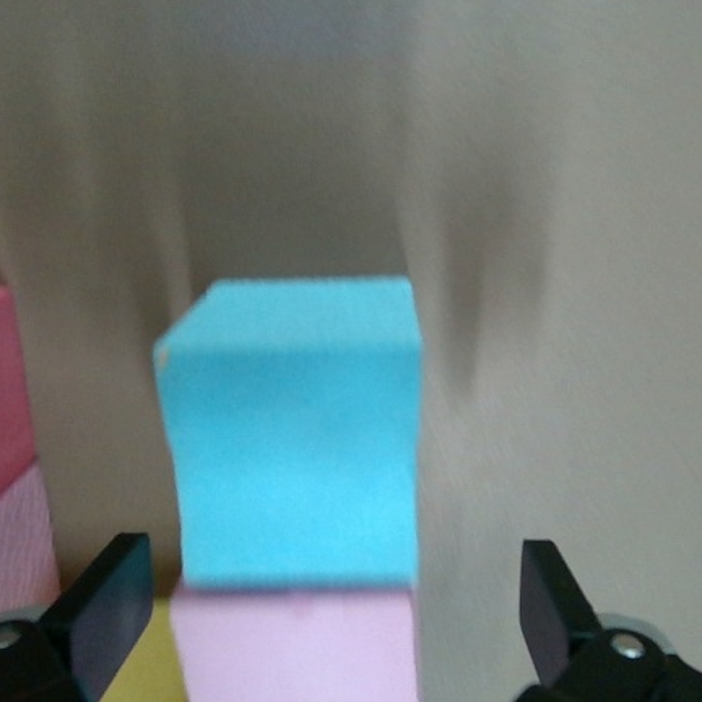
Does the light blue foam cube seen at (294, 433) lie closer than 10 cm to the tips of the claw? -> yes
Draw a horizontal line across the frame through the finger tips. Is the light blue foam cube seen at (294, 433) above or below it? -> above
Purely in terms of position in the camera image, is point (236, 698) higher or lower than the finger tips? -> lower
